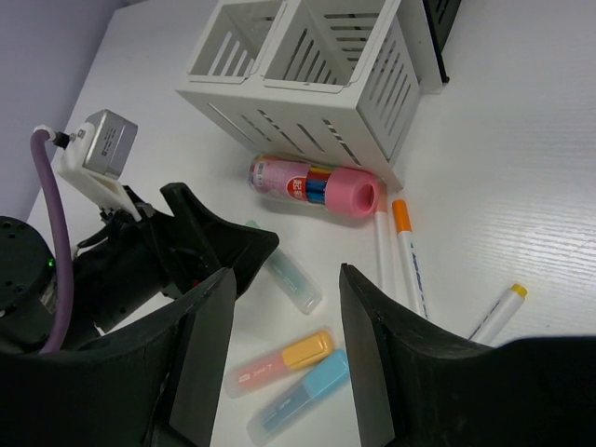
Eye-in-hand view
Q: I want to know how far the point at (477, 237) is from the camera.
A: 29.3 centimeters
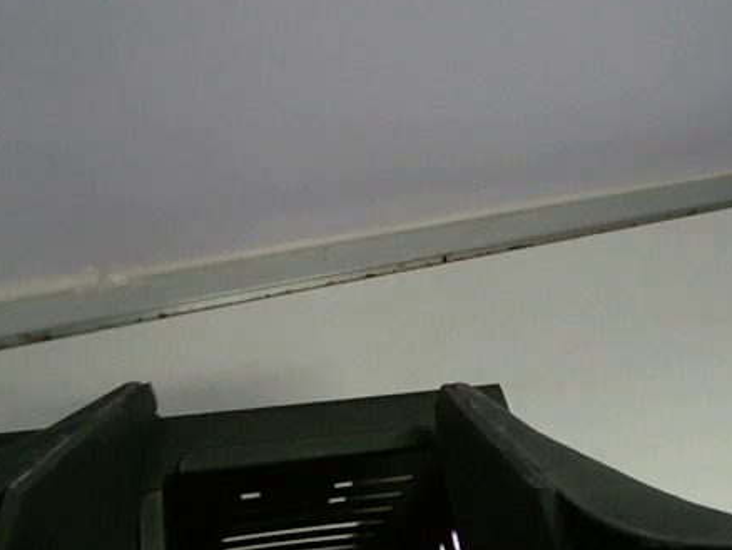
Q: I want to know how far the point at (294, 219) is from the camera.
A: 36.9 centimeters
